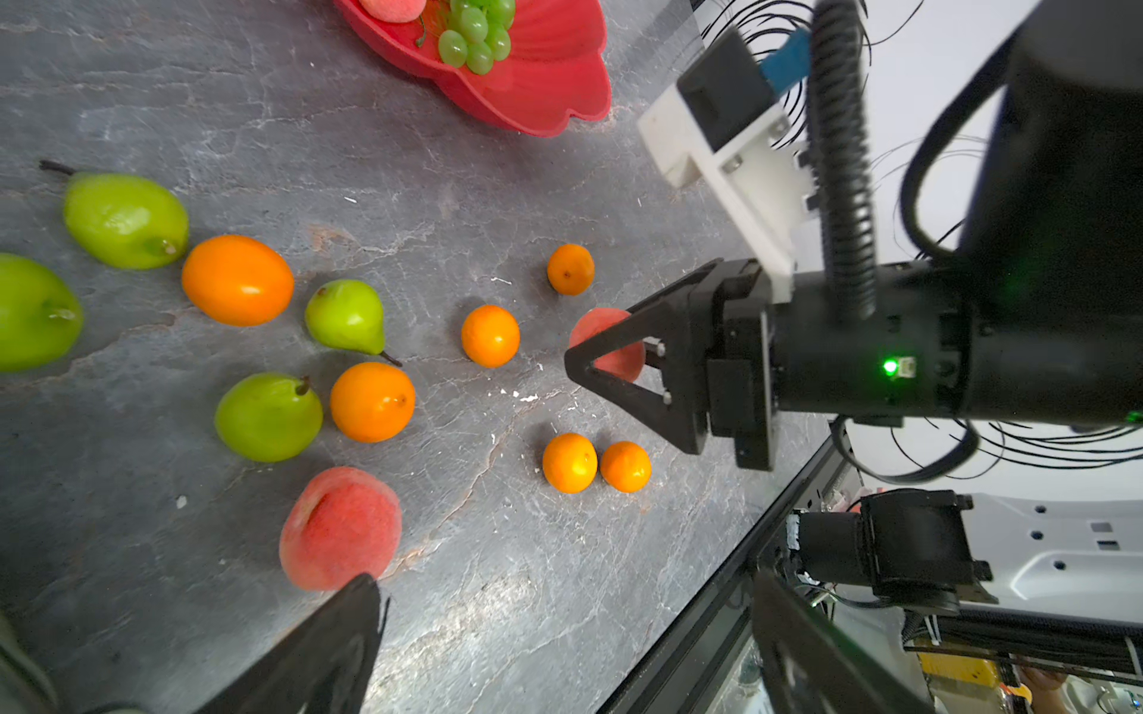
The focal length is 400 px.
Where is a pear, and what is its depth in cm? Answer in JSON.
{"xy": [343, 310], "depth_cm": 16.6}
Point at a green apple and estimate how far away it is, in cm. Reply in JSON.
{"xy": [268, 417], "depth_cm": 13.9}
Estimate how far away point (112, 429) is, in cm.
13.5
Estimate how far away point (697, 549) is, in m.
0.327
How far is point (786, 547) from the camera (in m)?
0.399
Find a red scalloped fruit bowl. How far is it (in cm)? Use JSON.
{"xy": [549, 85], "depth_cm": 31.3}
